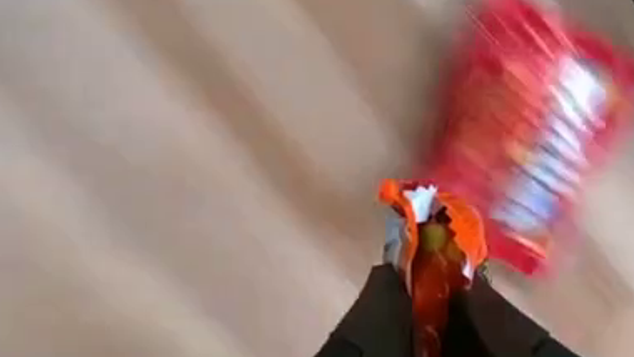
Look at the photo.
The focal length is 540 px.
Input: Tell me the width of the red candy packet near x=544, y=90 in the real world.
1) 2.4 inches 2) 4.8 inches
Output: 1) 2.4 inches
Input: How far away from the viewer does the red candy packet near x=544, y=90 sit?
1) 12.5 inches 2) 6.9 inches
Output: 2) 6.9 inches
